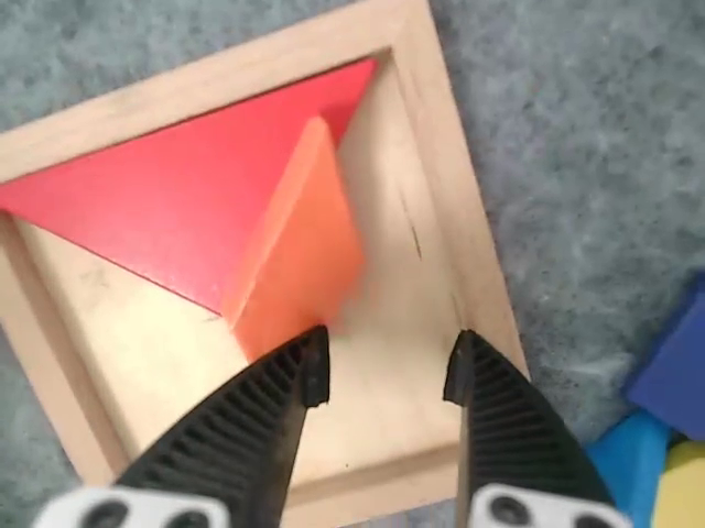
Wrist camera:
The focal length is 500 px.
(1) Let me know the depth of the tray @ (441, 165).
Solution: 11.5 cm
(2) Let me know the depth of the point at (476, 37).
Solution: 11.3 cm
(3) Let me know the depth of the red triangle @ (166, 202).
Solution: 12.0 cm
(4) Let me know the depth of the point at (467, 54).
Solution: 11.4 cm
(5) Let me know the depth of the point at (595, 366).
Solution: 12.6 cm
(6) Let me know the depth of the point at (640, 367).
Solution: 12.2 cm
